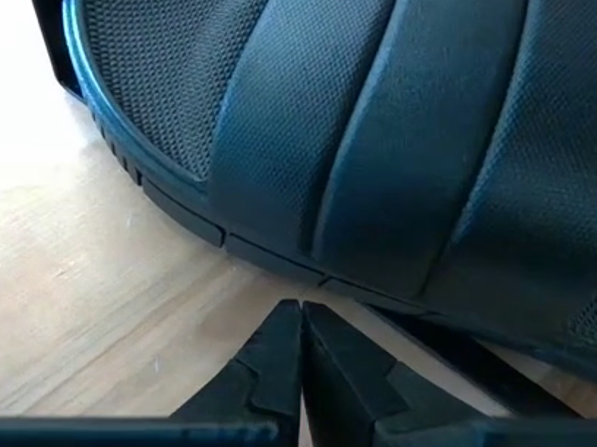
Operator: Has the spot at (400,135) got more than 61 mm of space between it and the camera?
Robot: Yes.
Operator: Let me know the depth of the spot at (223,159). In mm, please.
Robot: ~94 mm.
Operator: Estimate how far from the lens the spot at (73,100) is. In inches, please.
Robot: ~5.6 in.
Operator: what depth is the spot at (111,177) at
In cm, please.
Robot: ~13.3 cm.
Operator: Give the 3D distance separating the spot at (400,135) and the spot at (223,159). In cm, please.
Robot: ~3.4 cm.
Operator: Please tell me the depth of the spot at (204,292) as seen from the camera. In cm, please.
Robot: ~12.3 cm.
